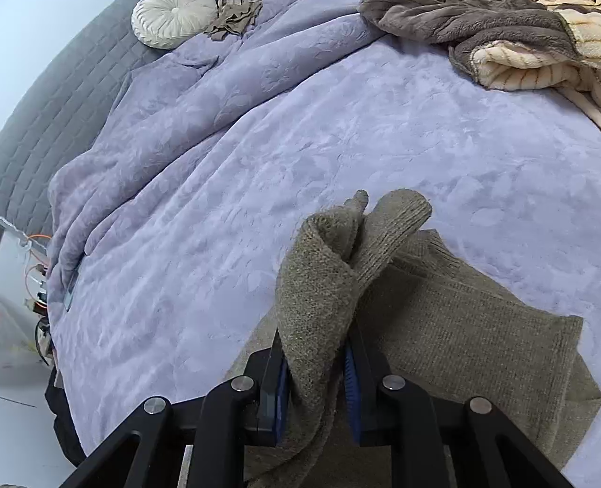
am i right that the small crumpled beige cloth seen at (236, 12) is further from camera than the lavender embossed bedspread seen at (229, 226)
Yes
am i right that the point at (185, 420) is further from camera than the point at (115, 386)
No
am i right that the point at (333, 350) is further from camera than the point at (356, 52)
No
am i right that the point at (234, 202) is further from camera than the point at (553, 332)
Yes
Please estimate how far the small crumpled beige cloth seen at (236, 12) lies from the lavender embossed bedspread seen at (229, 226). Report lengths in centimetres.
Approximately 96 centimetres
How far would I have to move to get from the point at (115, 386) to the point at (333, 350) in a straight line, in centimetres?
Approximately 42 centimetres
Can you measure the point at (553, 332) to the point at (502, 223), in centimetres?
Approximately 10 centimetres
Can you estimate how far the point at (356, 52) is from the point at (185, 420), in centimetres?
Approximately 55 centimetres
